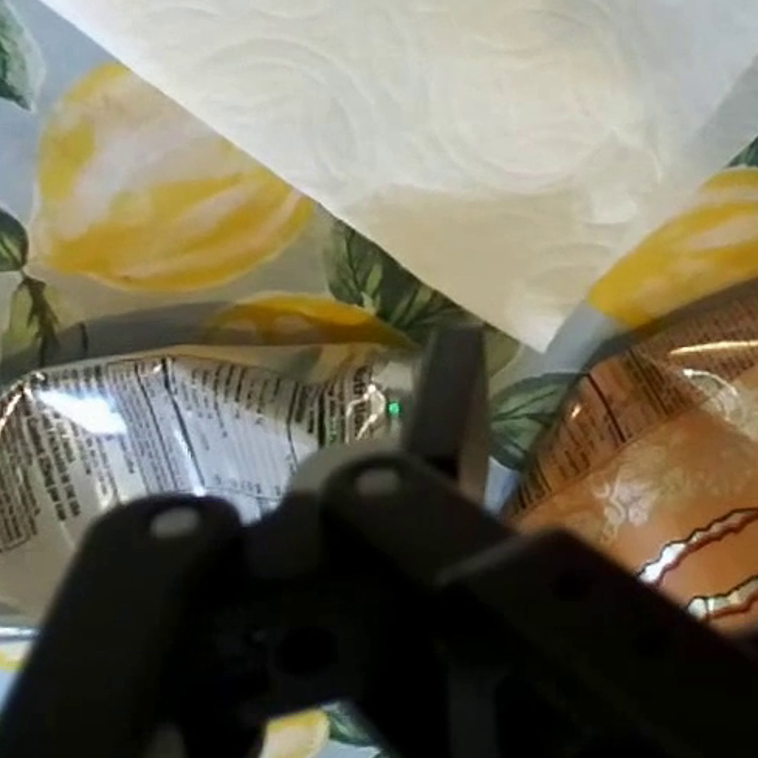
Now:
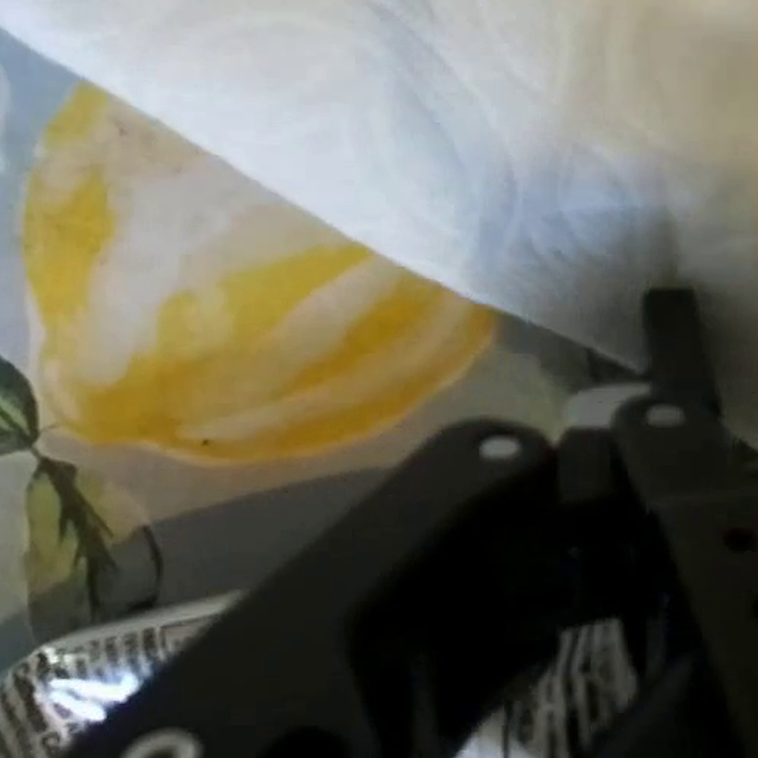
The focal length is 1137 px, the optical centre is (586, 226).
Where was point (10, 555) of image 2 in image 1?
out of view
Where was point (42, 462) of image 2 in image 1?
[25, 279]
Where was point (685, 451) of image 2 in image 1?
on the gripper
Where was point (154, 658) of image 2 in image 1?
[98, 379]
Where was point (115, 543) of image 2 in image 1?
[61, 330]
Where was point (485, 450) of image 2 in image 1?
on the gripper
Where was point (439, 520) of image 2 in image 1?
on the gripper
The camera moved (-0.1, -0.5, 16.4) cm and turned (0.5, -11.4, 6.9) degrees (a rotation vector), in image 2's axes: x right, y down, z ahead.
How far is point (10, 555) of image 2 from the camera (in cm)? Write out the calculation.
In image 1: out of view, so can't triangulate
Estimated depth ≈ 18.9 cm
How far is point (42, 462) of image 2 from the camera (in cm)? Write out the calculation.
In image 1: (25, 279)
Lens distortion: small
Without the rotation = (25, 279) rotated by (-0.5, 11.4, -6.9) degrees = (293, 334)
Shift in x = 293 − 42 = 251 px
Pixels from centre = 293 − 586 = -293 px
Depth = (focal length × move right − pixels from centre × move ahead) / shift = (1137 × (-0.1) − (-293) × 16.4) / 251 = (-113.7 − (-4805.2)) / 251 = 4691.5 / 251 = 18.7 cm
